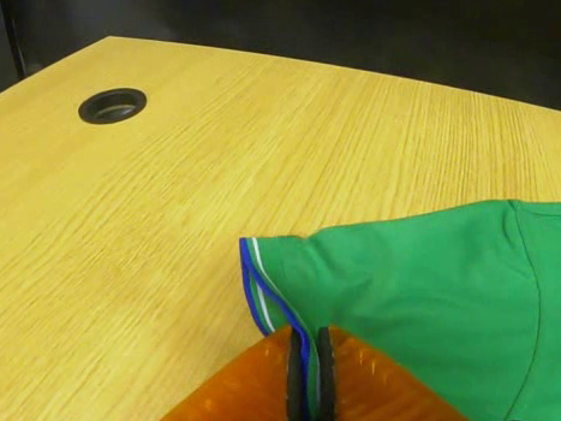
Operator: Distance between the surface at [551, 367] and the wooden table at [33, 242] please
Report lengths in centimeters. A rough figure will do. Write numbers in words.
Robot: twenty-six centimetres
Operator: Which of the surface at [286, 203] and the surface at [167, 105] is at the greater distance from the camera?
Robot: the surface at [167, 105]
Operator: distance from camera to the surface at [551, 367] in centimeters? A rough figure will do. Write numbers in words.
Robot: twelve centimetres
